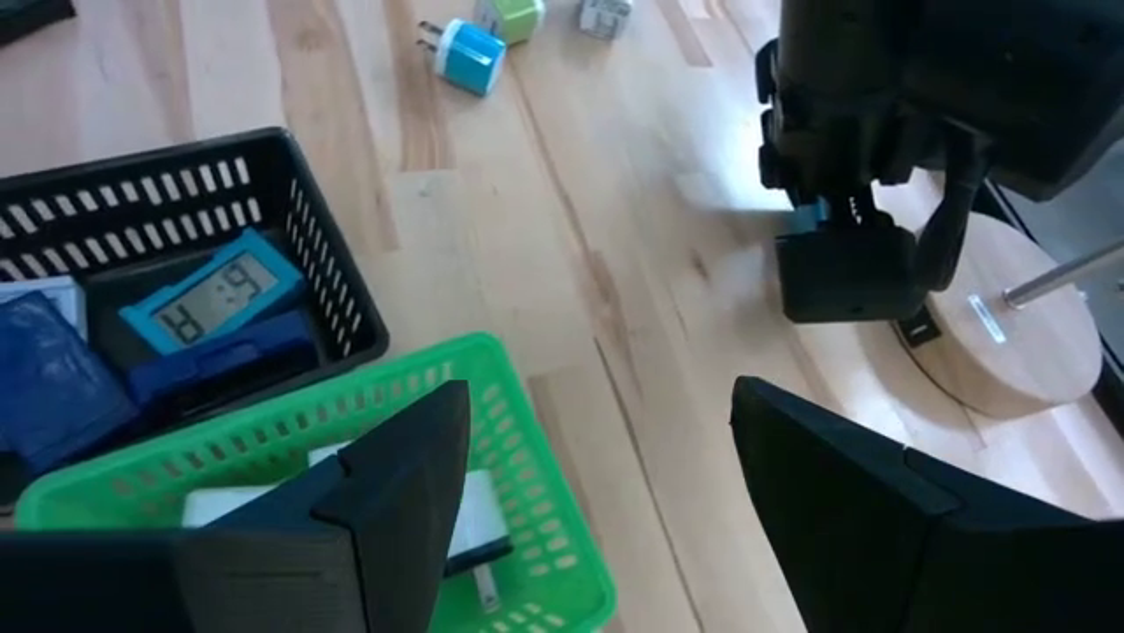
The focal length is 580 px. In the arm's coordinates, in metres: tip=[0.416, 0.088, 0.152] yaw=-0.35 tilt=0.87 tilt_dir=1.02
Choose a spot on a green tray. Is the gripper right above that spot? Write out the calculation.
Green tray: at (334, 422)
Where the gripper would land: (507, 516)
Gap right in the image ≈ -0.069 m
Gap up in the image ≈ 0.029 m
Image right, in the arm's axes = (cos(yaw), sin(yaw)) = (cos(-0.35), sin(-0.35)) = (0.939, -0.343)
Image up, in the arm's axes = (-sin(yaw), cos(yaw)) = (0.343, 0.939)
Move = gap right × image right + gap up × image up = -0.069 × (0.939, -0.343) + 0.029 × (0.343, 0.939) = (-0.055, 0.051) m
New position = tip + move = (0.416, 0.088) + (-0.055, 0.051) = (0.361, 0.139) m
Length of the move = √((-0.055)² + 0.051²) = 0.075 m
Lined up (within 0.02 m)? 0.075 ≥ 0.02, so no
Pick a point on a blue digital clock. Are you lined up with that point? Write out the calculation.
Blue digital clock: at (201, 308)
Where the gripper would land: (507, 516)
Gap right in the image ≈ -0.133 m
Gap up in the image ≈ 0.077 m
Image right, in the arm's axes = (cos(yaw), sin(yaw)) = (cos(-0.35), sin(-0.35)) = (0.939, -0.343)
Image up, in the arm's axes = (-sin(yaw), cos(yaw)) = (0.343, 0.939)
Move = gap right × image right + gap up × image up = -0.133 × (0.939, -0.343) + 0.077 × (0.343, 0.939) = (-0.098, 0.118) m
New position = tip + move = (0.416, 0.088) + (-0.098, 0.118) = (0.318, 0.206) m
Length of the move = √((-0.098)² + 0.118²) = 0.153 m
Lined up (within 0.02 m)? 0.153 ≥ 0.02, so no
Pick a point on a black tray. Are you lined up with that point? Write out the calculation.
Black tray: at (176, 194)
Where the gripper would land: (507, 516)
Gap right in the image ≈ -0.149 m
Gap up in the image ≈ 0.119 m
Image right, in the arm's axes = (cos(yaw), sin(yaw)) = (cos(-0.35), sin(-0.35)) = (0.939, -0.343)
Image up, in the arm's axes = (-sin(yaw), cos(yaw)) = (0.343, 0.939)
Move = gap right × image right + gap up × image up = -0.149 × (0.939, -0.343) + 0.119 × (0.343, 0.939) = (-0.099, 0.163) m
New position = tip + move = (0.416, 0.088) + (-0.099, 0.163) = (0.317, 0.251) m
Length of the move = √((-0.099)² + 0.163²) = 0.191 m
Lined up (within 0.02 m)? 0.191 ≥ 0.02, so no
